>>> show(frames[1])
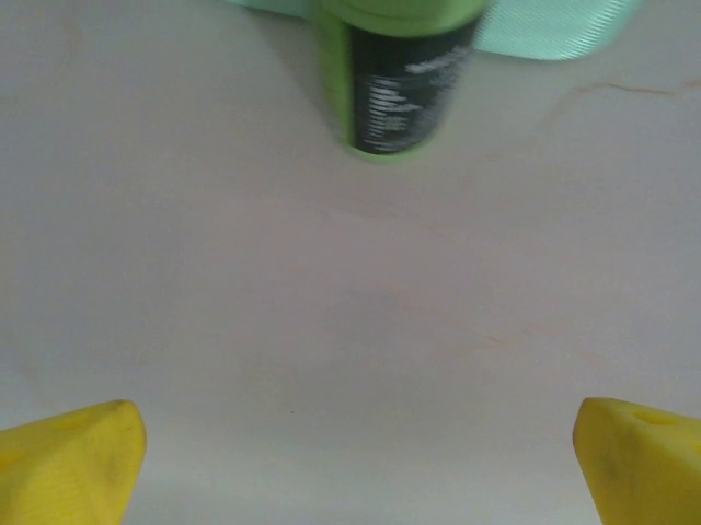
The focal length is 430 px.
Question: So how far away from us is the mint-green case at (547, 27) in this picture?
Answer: Around 0.156 m.

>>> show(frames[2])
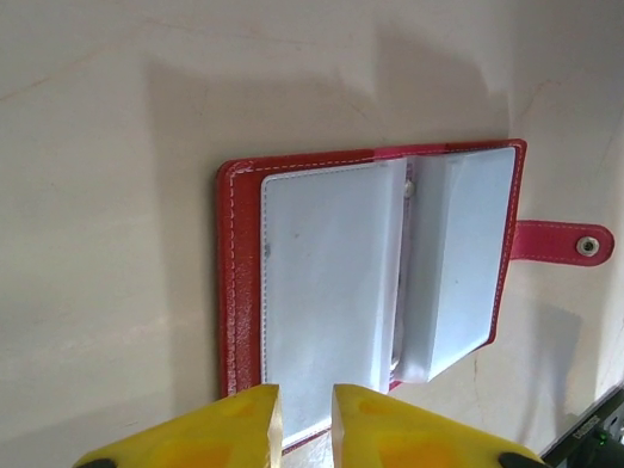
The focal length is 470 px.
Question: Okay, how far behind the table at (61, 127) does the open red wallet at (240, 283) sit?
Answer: Around 0.033 m.

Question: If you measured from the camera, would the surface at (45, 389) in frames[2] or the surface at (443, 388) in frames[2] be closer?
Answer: The surface at (45, 389) in frames[2].

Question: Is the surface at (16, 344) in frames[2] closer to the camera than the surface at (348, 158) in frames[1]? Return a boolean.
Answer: True

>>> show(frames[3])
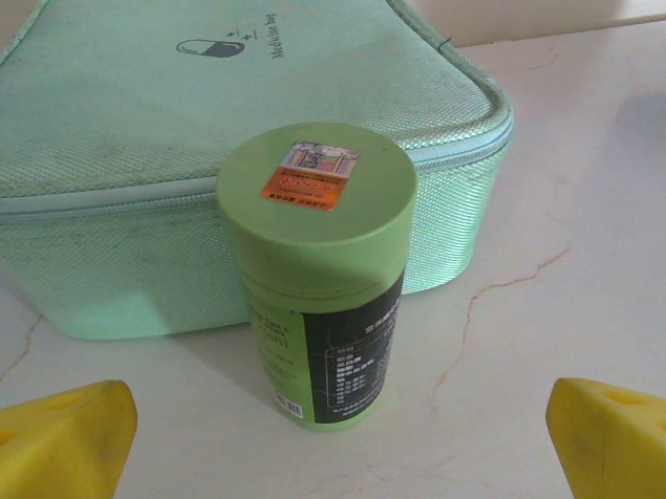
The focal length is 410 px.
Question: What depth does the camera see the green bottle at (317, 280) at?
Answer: Around 0.092 m.

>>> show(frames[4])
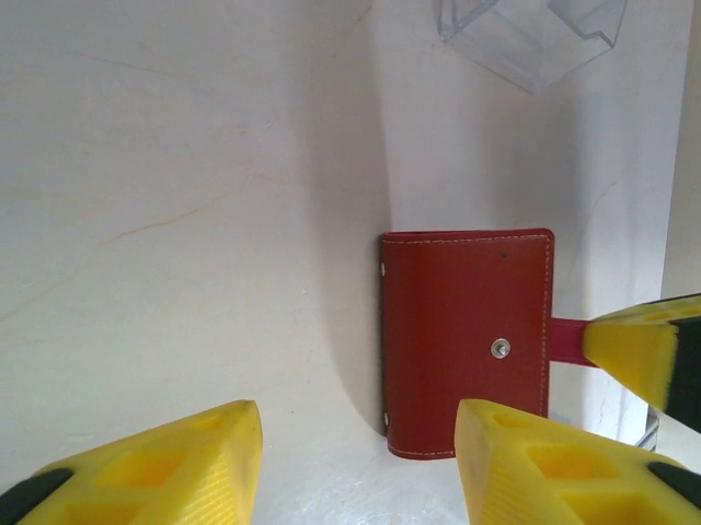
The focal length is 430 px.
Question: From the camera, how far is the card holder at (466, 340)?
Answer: Around 0.189 m.

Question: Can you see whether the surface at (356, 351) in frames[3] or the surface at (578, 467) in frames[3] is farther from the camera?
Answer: The surface at (356, 351) in frames[3].

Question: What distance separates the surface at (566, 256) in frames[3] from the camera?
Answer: Around 0.221 m.

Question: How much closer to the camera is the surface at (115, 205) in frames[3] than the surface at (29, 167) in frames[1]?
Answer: 0.050 m.

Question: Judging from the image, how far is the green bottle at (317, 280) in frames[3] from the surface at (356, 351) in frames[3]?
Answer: Around 0.035 m.

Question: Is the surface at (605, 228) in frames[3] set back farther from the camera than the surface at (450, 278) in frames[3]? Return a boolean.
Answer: True

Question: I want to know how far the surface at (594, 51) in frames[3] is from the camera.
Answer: Around 0.415 m.

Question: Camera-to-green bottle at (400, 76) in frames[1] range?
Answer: Around 0.112 m.

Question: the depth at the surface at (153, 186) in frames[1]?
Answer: Around 0.175 m.

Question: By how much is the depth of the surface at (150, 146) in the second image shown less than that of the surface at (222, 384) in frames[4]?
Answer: 0.036 m.

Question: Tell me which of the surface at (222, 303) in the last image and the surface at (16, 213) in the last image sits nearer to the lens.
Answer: The surface at (16, 213) in the last image.

